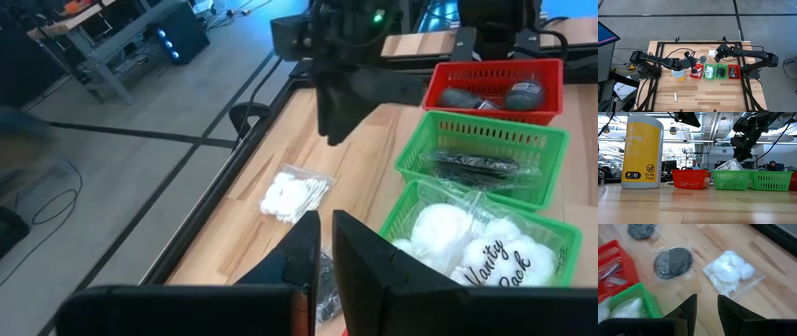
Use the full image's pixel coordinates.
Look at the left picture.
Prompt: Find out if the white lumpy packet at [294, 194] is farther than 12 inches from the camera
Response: Yes

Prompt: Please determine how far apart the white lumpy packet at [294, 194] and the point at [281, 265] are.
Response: I get 14.2 inches.

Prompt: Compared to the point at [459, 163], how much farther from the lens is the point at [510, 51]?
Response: The point at [510, 51] is farther by 4.6 inches.

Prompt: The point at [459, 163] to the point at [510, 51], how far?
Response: Roughly 9.8 inches.

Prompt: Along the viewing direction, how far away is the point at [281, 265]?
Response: Roughly 2.6 inches from the viewpoint.

